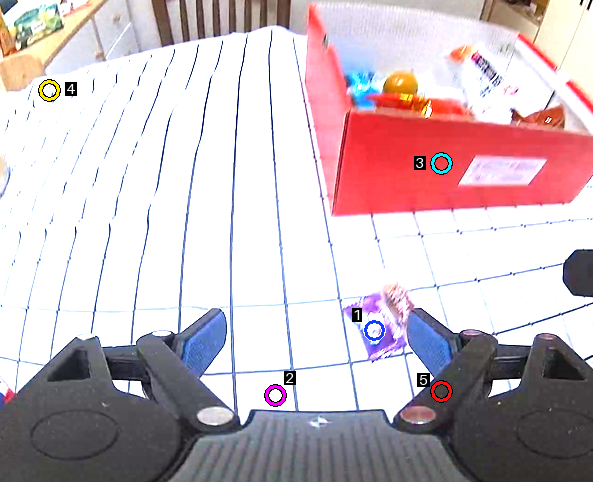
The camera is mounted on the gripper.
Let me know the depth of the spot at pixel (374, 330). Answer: Somewhere near 22.2 cm.
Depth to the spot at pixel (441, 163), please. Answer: The spot at pixel (441, 163) sits about 22.8 cm away.
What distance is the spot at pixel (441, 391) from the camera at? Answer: Close to 6.6 cm.
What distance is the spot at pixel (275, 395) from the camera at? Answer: 20.2 cm, roughly.
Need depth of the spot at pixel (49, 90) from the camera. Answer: Its depth is about 40.3 cm.
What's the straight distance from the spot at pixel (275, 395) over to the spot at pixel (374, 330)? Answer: Approximately 7.8 cm.
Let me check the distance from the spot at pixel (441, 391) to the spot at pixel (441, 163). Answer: It's about 19.8 cm.
